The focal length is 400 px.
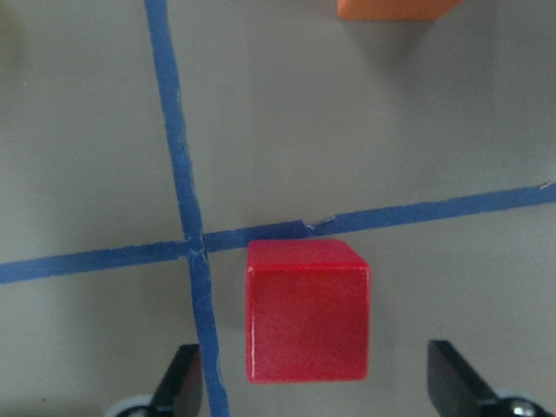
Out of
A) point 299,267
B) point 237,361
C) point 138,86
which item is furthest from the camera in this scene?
point 237,361

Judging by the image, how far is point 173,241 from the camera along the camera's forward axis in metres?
0.20

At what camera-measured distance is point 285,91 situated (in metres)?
0.19

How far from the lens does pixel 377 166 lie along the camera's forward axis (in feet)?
0.65

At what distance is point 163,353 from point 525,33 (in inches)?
9.40

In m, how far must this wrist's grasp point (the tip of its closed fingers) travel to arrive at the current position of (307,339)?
0.009

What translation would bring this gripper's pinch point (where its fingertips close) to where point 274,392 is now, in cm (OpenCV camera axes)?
(-1.5, 3.9, 5.2)

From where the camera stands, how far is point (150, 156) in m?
0.19

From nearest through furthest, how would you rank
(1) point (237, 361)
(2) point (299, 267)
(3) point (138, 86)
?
(2) point (299, 267) → (3) point (138, 86) → (1) point (237, 361)

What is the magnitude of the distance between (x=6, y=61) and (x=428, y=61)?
0.642 feet

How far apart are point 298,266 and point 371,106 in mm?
90

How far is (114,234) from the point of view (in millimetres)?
195

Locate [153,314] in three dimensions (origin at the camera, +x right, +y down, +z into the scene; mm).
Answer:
(-64, 52, 202)

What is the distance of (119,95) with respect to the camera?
0.612ft

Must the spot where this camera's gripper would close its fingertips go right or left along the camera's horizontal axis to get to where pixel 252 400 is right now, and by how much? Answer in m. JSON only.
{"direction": "left", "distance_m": 0.027}

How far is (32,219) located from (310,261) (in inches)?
5.31

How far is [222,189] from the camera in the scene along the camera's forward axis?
0.641ft

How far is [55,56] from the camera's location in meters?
0.18

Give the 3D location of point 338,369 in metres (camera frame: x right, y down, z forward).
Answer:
(0.023, 0.063, 0.158)

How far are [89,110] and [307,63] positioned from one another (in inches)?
4.09

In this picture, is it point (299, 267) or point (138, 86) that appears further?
point (138, 86)

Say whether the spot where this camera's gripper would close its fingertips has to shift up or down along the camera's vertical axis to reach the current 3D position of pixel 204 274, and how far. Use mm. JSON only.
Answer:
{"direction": "up", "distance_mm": 25}

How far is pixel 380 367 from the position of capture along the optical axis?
0.702 feet

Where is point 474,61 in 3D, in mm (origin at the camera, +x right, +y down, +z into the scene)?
(94, -72, 195)

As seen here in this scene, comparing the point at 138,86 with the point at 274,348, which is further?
the point at 138,86

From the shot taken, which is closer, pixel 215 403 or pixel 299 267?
pixel 299 267

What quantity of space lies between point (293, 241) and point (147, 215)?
0.07 metres
